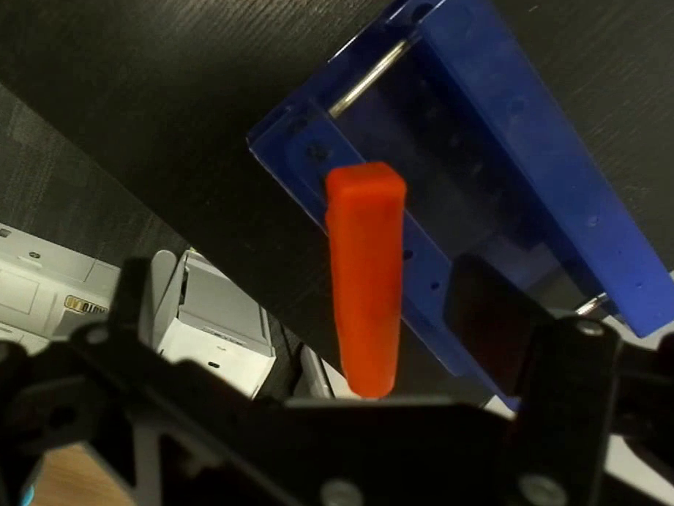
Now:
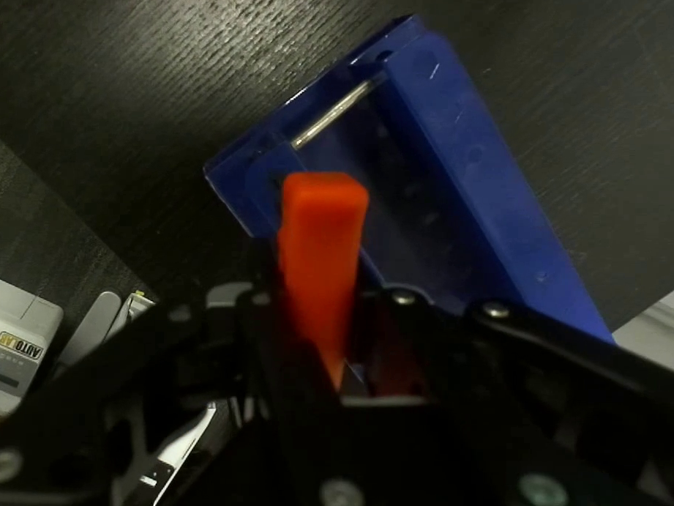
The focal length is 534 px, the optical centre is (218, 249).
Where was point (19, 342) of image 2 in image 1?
[85, 304]
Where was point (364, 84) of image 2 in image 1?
[401, 44]
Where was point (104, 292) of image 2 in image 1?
[160, 251]
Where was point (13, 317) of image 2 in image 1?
[77, 281]
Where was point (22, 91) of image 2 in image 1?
[69, 79]
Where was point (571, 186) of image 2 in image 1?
[631, 120]
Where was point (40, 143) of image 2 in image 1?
[90, 127]
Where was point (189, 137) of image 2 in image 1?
[231, 107]
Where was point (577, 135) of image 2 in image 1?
[636, 66]
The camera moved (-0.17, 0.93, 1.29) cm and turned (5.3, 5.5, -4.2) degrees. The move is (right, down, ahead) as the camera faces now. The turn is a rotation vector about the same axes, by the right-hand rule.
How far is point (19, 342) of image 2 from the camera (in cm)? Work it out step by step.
In image 1: (85, 304)
Lens distortion: small
With the camera's turn undone = (85, 304) rotated by (-5.3, -5.5, 4.2) degrees = (21, 345)
Parallax in y = 345 - 342 = 3 px, too small to triangulate
Depth by eye ≈ 118.7 cm
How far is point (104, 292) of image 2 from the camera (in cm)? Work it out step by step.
In image 1: (160, 251)
Lens distortion: small
With the camera's turn undone = (160, 251) rotated by (-5.3, -5.5, 4.2) degrees = (105, 295)
Parallax in y = 295 - 292 = 3 px, too small to triangulate
Depth by eye ≈ 135.7 cm
